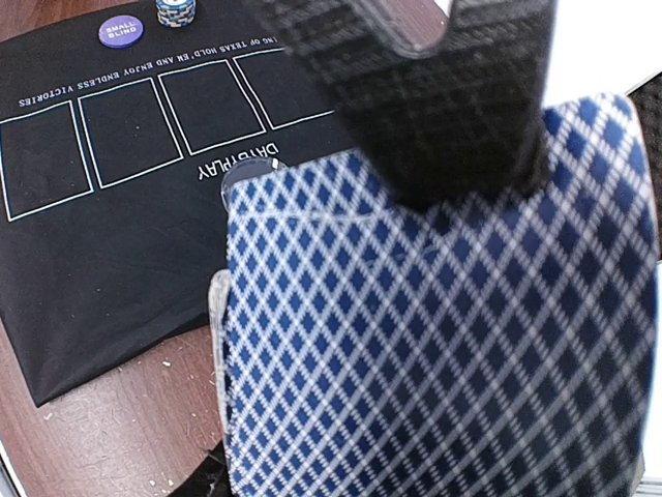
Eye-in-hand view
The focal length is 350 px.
<question>Please report the distance between the lens and the point at column 404, row 172. Give it in inches. Just the number.</question>
<answer>1.5</answer>
<question>From where this photo was taken, how far away is the point at column 120, row 448 (inches)? Just the number.</question>
<answer>7.1</answer>
<question>Give me the range from the camera to the point at column 141, row 353. Give it in inches. Just the number.</question>
<answer>8.2</answer>
<question>Find the depth of the point at column 247, row 66. Give it in inches. Just the number.</question>
<answer>12.1</answer>
<question>From this vantage point, how far off is the point at column 168, row 340 (inches)? Just the number.</question>
<answer>8.5</answer>
<question>Is the point at column 201, row 56 in front of the point at column 113, row 260, as seen from the camera? Reply YES or NO.</question>
<answer>NO</answer>
